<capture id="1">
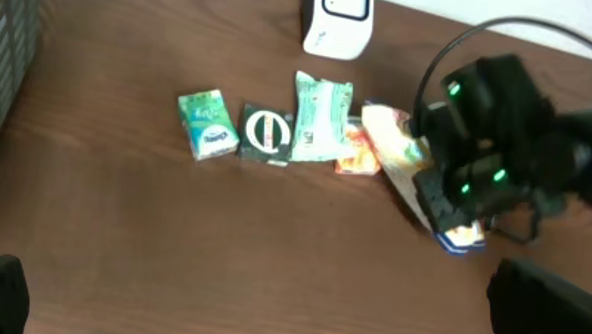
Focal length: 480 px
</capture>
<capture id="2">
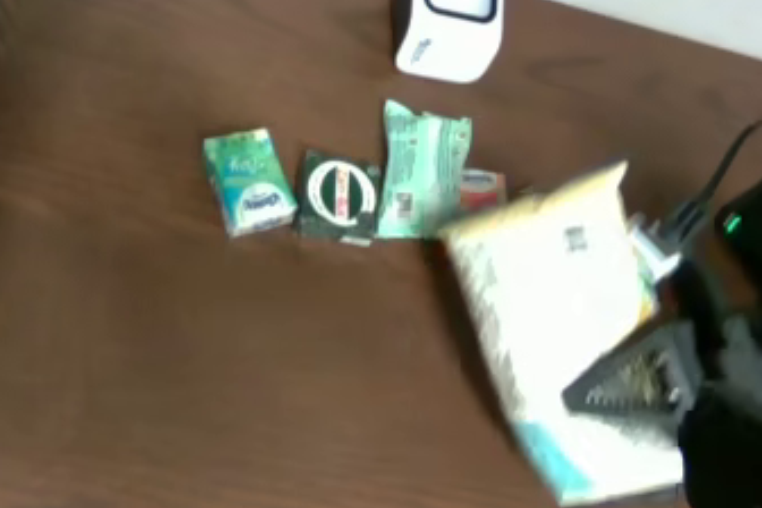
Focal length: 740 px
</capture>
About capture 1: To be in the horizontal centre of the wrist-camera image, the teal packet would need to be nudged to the right.
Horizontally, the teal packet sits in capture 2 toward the left.
